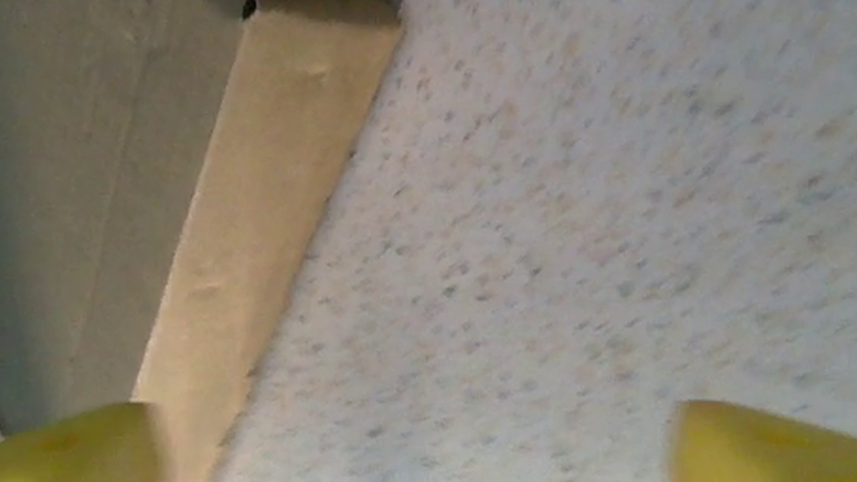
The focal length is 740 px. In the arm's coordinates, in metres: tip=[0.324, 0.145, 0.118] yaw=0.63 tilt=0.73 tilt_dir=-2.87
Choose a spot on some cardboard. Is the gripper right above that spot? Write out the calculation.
Cardboard: pixel (168, 51)
Going straight down, the gripper lands at: (708, 231)
Offset right in the image ≈ -0.128 m
Offset up in the image ≈ 0.041 m
Image right, in the arm's axes = (cos(yaw), sin(yaw)) = (cos(0.63), sin(0.63)) = (0.808, 0.589)
Image up, in the arm's axes = (-sin(yaw), cos(yaw)) = (-0.589, 0.808)
Move = offset right × image right + offset up × image up = -0.128 × (0.808, 0.589) + 0.041 × (-0.589, 0.808) = (-0.128, -0.042) m
Goal = tip + move = (0.324, 0.145) + (-0.128, -0.042) = (0.196, 0.103) m
Length of the move = √((-0.128)² + (-0.042)²) = 0.135 m
Lined up (within 0.02 m)? 0.135 ≥ 0.02, so no
